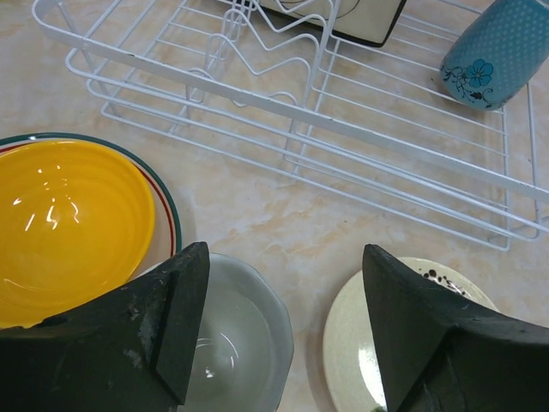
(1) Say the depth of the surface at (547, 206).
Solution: 36.2 centimetres
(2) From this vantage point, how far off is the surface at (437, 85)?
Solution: 42.5 centimetres
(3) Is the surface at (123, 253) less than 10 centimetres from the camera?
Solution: nope
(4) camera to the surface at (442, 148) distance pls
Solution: 37.9 centimetres
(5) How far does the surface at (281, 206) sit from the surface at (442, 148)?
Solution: 18.7 centimetres
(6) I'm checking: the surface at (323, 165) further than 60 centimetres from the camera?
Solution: nope
